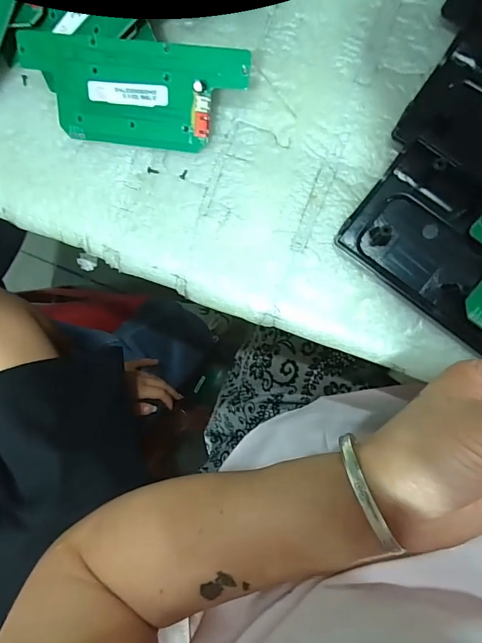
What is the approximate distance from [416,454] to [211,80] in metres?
0.220

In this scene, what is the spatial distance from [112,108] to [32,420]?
26.3cm

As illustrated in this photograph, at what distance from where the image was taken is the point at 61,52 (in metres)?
0.232

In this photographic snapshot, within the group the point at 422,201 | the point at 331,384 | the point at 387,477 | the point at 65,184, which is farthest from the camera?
the point at 331,384

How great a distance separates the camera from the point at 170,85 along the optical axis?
0.749 feet

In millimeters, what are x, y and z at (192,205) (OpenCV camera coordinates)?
(-30, -71, 243)

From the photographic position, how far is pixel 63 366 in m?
0.380

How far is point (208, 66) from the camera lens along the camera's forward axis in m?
0.220

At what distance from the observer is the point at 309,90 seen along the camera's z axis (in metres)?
0.232

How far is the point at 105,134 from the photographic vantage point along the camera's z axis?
249 mm

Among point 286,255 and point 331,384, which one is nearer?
point 286,255

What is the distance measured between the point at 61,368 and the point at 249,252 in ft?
0.787

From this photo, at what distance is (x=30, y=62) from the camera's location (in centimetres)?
23.9

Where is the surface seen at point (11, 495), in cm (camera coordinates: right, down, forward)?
(-19.3, 14.6, 33.3)

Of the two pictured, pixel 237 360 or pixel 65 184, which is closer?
pixel 65 184

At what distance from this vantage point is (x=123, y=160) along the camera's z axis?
250 mm

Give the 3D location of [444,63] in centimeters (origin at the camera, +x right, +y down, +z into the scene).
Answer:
(11.0, -13.9, 21.4)

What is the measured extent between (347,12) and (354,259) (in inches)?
5.59

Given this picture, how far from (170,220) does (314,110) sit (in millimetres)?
107

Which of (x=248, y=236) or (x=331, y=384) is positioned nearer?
(x=248, y=236)

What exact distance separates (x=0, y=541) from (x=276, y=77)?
15.68 inches

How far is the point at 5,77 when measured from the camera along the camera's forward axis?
0.260 metres

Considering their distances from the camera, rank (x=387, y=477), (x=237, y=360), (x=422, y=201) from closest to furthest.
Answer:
(x=387, y=477) → (x=422, y=201) → (x=237, y=360)
